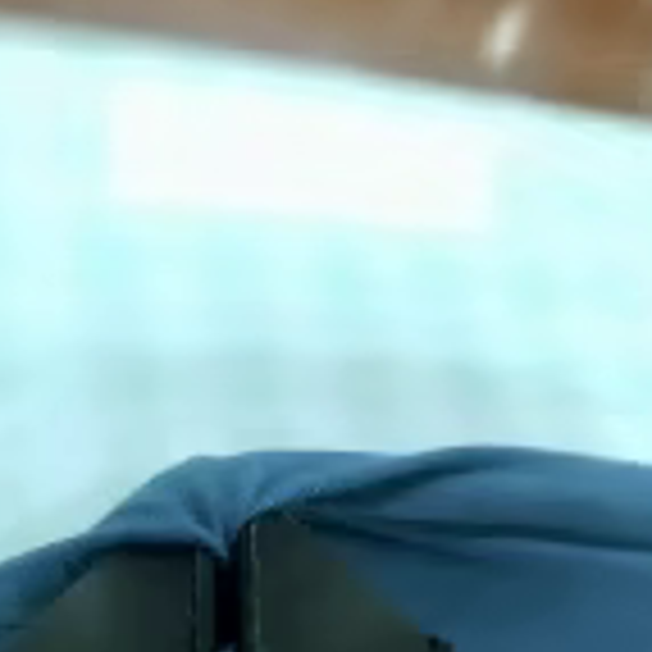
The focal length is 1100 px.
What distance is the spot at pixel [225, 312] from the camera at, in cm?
63.3 cm
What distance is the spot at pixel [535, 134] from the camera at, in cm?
81.8 cm
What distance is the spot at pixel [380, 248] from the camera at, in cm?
70.8 cm
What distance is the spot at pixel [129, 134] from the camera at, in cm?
64.9 cm
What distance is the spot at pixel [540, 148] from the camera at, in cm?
81.4 cm
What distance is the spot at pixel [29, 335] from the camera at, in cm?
56.8 cm
